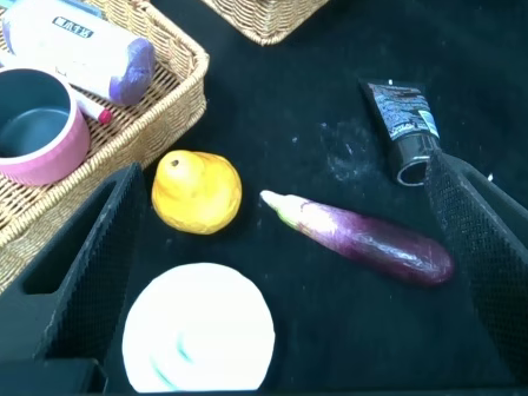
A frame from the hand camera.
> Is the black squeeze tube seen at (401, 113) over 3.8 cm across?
Yes
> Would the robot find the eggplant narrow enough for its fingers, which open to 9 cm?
Yes
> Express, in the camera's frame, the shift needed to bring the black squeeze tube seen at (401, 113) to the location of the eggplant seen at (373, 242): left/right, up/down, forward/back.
Left: 4.6 cm, down: 11.6 cm, back: 5.9 cm
